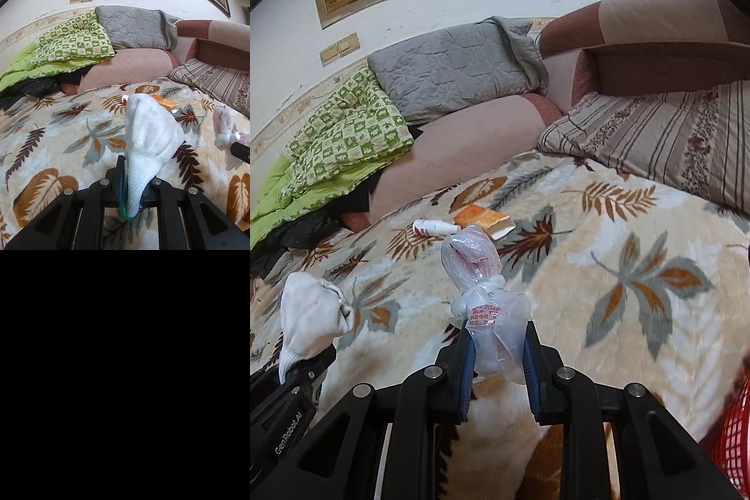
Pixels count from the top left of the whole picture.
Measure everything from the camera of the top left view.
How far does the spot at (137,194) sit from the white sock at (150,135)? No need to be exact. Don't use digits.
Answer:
four centimetres
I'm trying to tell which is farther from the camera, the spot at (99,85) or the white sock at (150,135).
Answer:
the spot at (99,85)
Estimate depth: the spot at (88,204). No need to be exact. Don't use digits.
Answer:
five centimetres
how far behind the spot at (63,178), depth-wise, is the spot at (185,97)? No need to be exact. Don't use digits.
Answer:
twenty-five centimetres
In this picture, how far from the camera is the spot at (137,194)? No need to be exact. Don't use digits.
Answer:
seven centimetres
